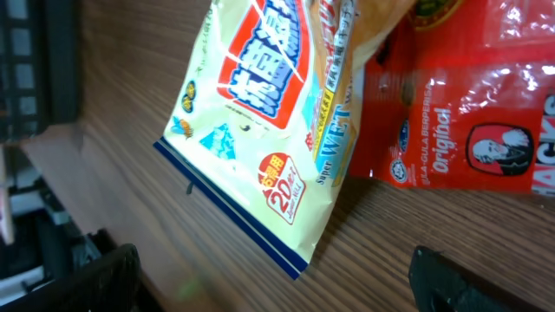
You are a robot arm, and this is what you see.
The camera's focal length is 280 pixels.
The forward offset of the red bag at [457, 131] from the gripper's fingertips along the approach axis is 0.8 in.
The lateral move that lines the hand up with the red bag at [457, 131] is 2.5 in right.
